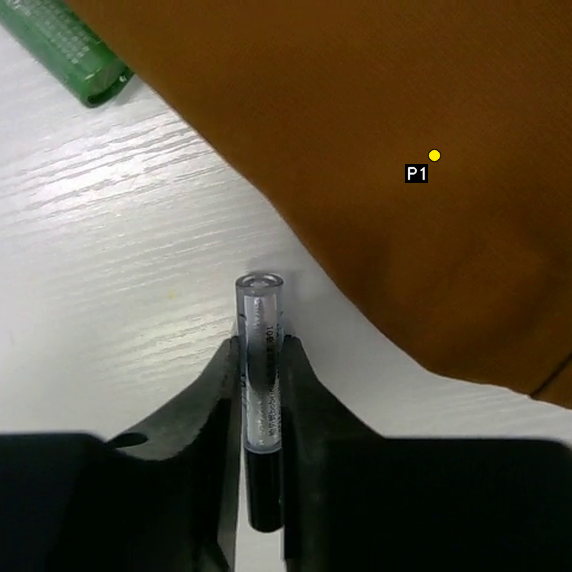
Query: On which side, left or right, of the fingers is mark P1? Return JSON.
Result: {"estimate": "right"}
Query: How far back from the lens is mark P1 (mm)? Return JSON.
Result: {"estimate_mm": 111}
